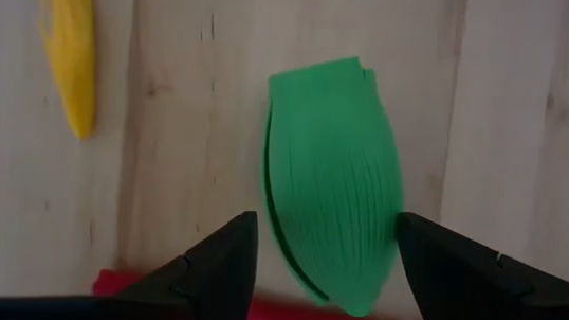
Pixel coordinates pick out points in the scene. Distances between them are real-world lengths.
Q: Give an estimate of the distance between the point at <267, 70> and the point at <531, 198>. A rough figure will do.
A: They're about 5in apart.
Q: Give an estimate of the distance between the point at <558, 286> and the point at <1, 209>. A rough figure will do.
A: They're about 7in apart.
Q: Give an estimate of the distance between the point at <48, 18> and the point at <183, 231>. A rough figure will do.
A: They're about 4in apart.
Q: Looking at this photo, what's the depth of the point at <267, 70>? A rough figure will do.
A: The point at <267, 70> sits about 6in away.
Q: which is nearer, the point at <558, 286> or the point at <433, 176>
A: The point at <558, 286>, it seems.
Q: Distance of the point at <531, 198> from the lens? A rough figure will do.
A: Approximately 6in.
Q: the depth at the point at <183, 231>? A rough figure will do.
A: It's roughly 6in from the lens.
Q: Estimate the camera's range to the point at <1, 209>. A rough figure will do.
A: The camera is 5in from the point at <1, 209>.
